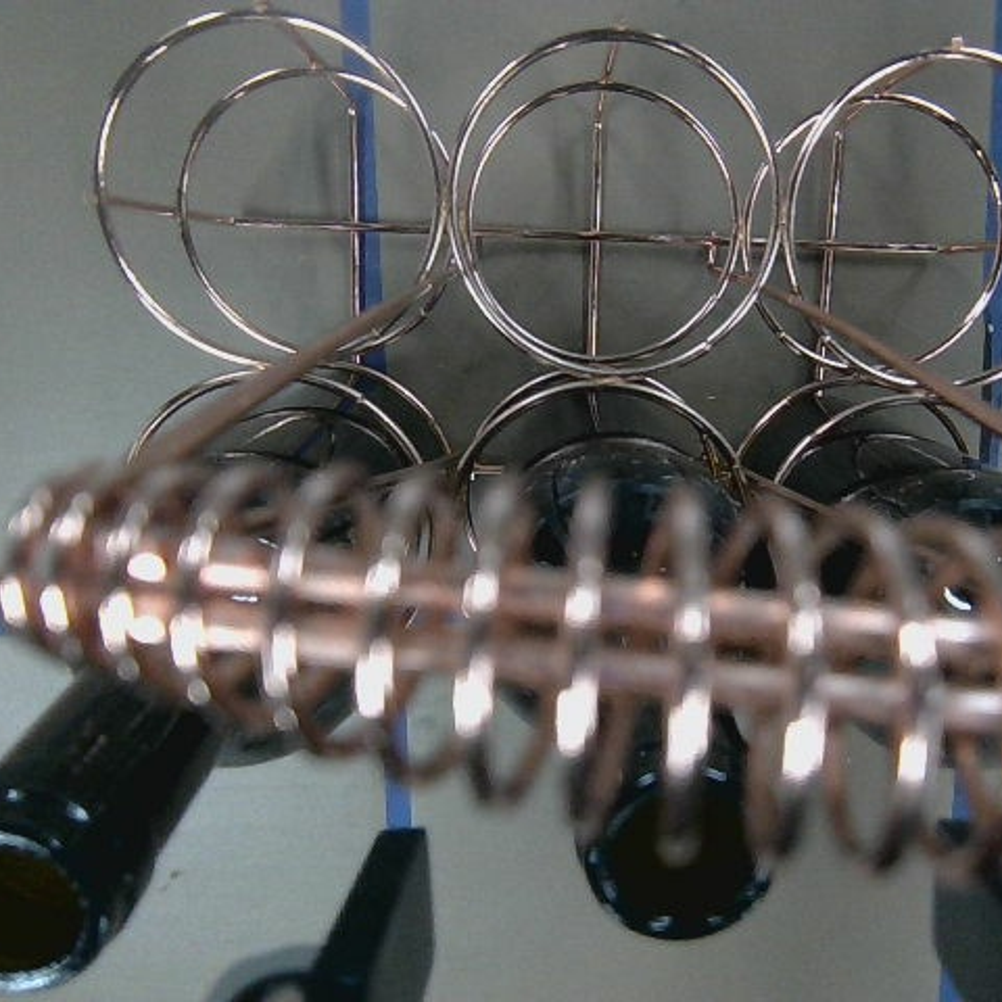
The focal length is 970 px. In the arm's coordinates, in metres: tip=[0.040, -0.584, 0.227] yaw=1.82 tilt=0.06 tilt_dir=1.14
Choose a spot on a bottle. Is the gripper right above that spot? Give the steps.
Bottle: at (46, 846)
Where the gripper would land: (679, 857)
Error right in the image ~ -0.084 m
Error up in the image ~ 0.022 m
Image right, in the arm's axes = (cos(yaw), sin(yaw)) = (cos(1.82), sin(1.82)) = (-0.247, 0.969)
Image up, in the arm's axes = (-sin(yaw), cos(yaw)) = (-0.969, -0.247)
Move = error right * image right + error up * image up = -0.084 * (-0.247, 0.969) + 0.022 * (-0.969, -0.247) = (-0.001, -0.087) m
Target = tip + move = (0.040, -0.584) + (-0.001, -0.087) = (0.039, -0.671) m
Distance to move = sqrt((-0.001)**2 + (-0.087)**2) = 0.087 m
Lined up (within 0.02 m)? 0.087 >= 0.02, so no
